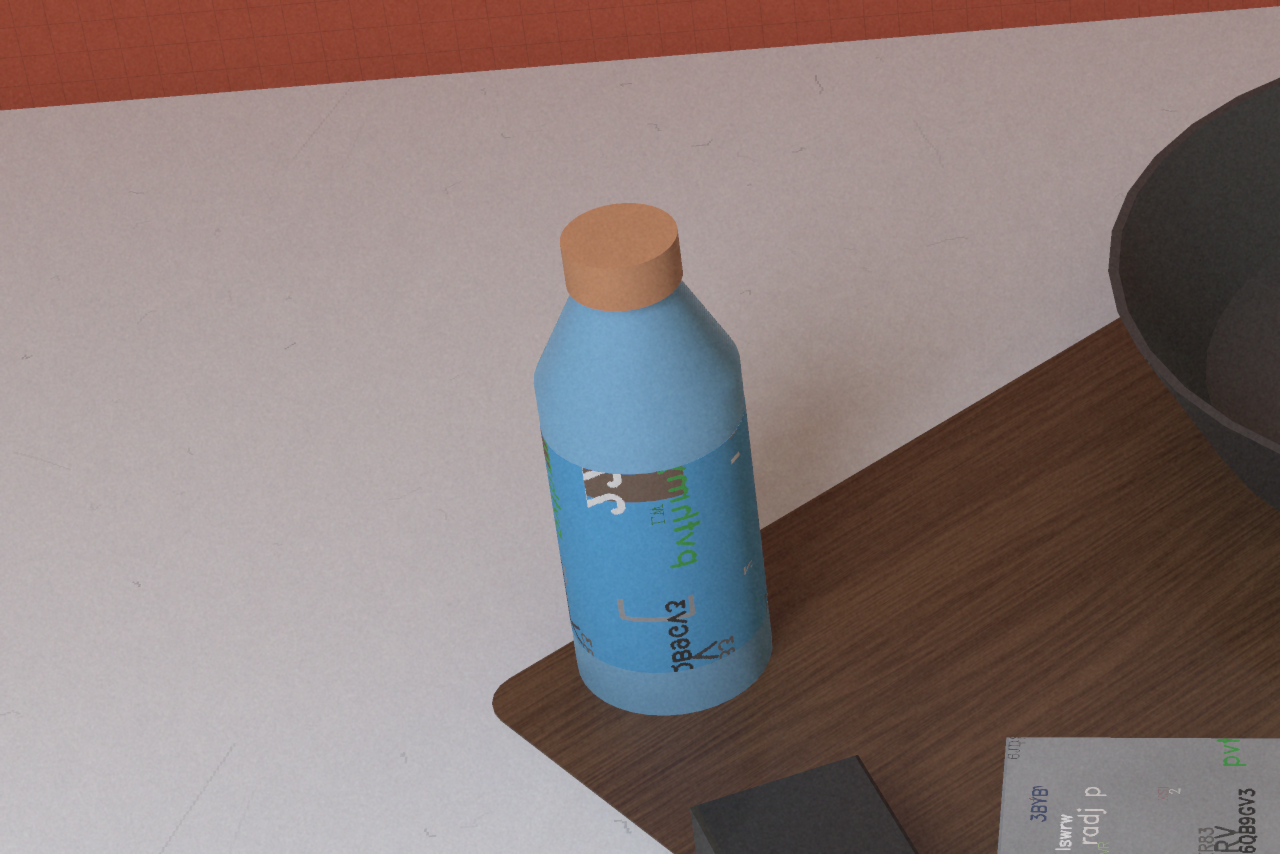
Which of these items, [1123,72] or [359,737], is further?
[1123,72]

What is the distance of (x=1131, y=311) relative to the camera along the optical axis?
1.025m

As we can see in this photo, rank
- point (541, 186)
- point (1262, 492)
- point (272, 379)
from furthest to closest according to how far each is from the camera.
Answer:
point (541, 186) > point (272, 379) > point (1262, 492)

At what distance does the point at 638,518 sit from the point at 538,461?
5.66 inches

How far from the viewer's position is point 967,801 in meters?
0.931

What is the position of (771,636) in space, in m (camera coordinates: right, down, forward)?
(0.036, 0.057, 0.990)

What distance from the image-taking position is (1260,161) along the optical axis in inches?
43.56

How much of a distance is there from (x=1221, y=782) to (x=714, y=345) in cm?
16.9

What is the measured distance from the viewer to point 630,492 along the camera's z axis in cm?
92.7

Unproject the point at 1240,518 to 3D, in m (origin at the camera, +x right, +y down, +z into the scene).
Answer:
(0.168, 0.026, 1.012)

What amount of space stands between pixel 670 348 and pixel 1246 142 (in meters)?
0.268

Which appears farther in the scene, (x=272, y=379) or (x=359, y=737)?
(x=272, y=379)

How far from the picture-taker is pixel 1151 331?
3.390ft

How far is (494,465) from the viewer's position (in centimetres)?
107.3

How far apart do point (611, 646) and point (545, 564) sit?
7.4 cm

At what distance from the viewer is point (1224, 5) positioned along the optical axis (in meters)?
1.457

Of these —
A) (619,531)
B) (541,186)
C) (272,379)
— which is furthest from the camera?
(541,186)

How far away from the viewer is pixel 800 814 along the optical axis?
899mm

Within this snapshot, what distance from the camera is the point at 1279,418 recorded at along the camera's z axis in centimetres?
104.1

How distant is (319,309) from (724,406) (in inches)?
10.20

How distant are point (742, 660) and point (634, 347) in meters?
0.105

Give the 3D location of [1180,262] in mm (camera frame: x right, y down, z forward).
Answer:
(161, -49, 1077)
